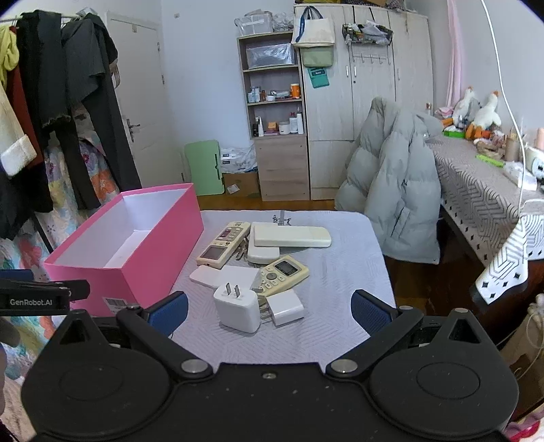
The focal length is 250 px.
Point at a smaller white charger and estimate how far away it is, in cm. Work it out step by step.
Position in the image: (286, 306)
Endpoints: (270, 312), (301, 302)
Span in pixels = sqrt((301 - 270)**2 + (312 - 302)**2) = 33 px
Real span ~ 4.2 cm
Distance from the camera = focal length * real span / span in pixels = 250 * 4.2 / 33 = 31.8 cm
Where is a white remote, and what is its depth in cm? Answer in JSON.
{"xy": [292, 236], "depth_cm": 45.5}
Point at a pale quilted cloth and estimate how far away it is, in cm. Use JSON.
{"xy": [323, 323], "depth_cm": 31.3}
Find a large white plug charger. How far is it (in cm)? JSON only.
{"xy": [236, 308], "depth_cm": 29.2}
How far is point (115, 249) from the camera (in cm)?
50.4
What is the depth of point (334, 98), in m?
1.77
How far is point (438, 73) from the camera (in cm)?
143.0
